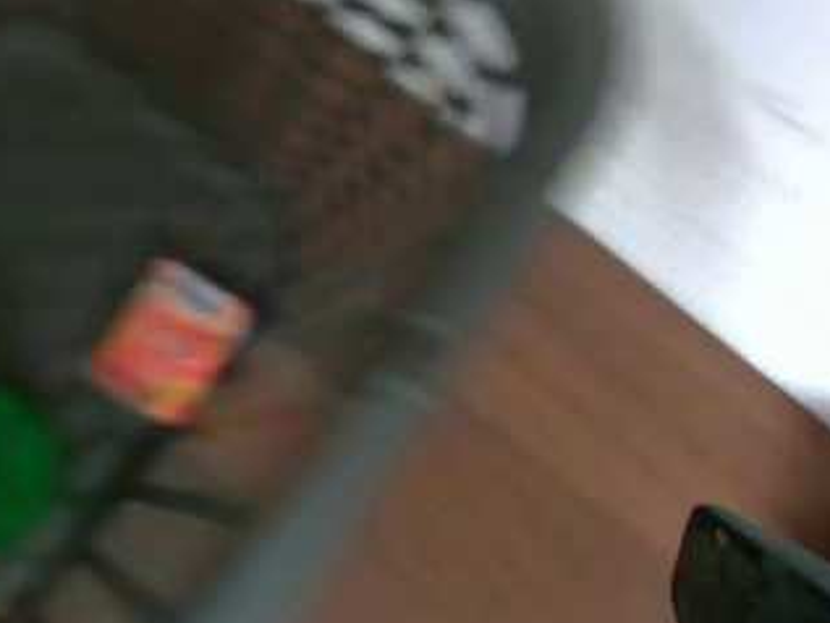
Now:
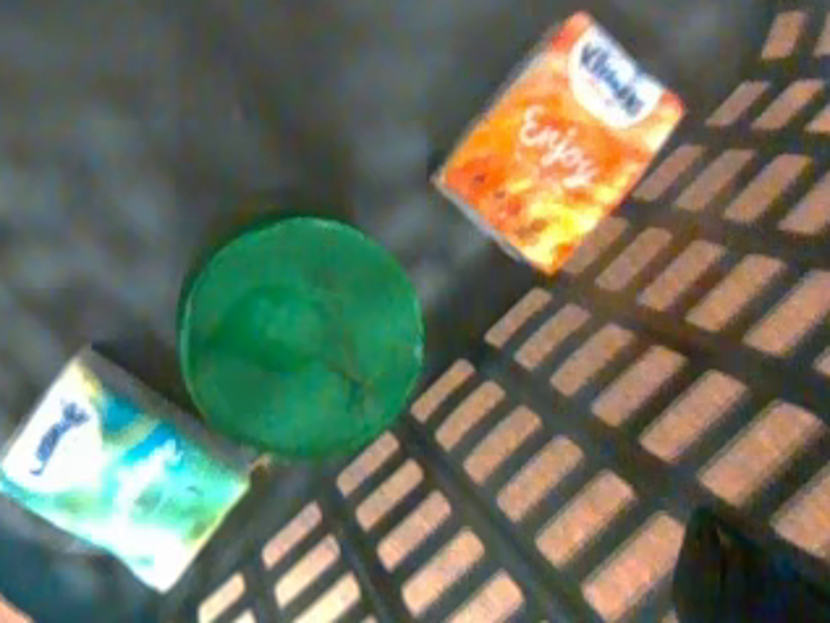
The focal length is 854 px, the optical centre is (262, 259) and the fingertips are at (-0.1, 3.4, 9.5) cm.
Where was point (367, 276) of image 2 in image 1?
[11, 420]
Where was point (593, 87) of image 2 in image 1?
[181, 302]
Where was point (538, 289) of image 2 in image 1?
[169, 437]
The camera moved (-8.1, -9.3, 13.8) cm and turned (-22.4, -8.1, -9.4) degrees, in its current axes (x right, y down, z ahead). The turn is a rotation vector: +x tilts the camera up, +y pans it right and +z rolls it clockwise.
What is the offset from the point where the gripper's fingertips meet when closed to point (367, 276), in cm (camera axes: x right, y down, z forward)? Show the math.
Match in image 1: (11, 420)
Lens distortion: small
Corrected for the turn = (11, 420) rotated by (22.4, 8.1, 9.4) degrees = (142, 50)
Parallax in y = 50 - 276 = -226 px
Pixels from centre = 50 - 259 = -209 px
Depth = (focal length * move down - pixels from centre * move ahead) / parallax = (854 * (-9.3) - (-209) * 13.8) / (-226) = (-7942.2 - (-2884.2)) / (-226) = -5058 / (-226) = 22.4 cm
Right of the camera = (x - centre x) * depth / focal length = (367 - 262) * 22.4 / 854 = 2.8 cm
Down from the camera = (y - centre y) * depth / focal length = (276 - 259) * 22.4 / 854 = 0.4 cm
Offset = (right, down, depth) - fingertips = (2.8, 0.4, 22.4) - (-0.1, 3.4, 9.5) = (2.9, -3.0, 12.9) cm
Between the fingers? no
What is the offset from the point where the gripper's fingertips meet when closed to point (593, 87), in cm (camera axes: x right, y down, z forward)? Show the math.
Match in image 1: (181, 302)
Lens distortion: small
Corrected for the turn = (181, 302) rotated by (22.4, 8.1, 9.4) degrees = (324, -47)
Parallax in x = 324 - 593 = -269 px
Pixels from centre = 324 - 262 = 62 px
Depth = (focal length * move right - pixels from centre * move ahead) / parallax = (854 * (-8.1) - 62 * 13.8) / (-269) = (-6917.4 - 855.6) / (-269) = -7773 / (-269) = 28.9 cm
Right of the camera = (x - centre x) * depth / focal length = (593 - 262) * 28.9 / 854 = 11.2 cm
Down from the camera = (y - centre y) * depth / focal length = (87 - 259) * 28.9 / 854 = -5.8 cm
Offset = (right, down, depth) - fingertips = (11.2, -5.8, 28.9) - (-0.1, 3.4, 9.5) = (11.3, -9.2, 19.4) cm
Between the fingers? no
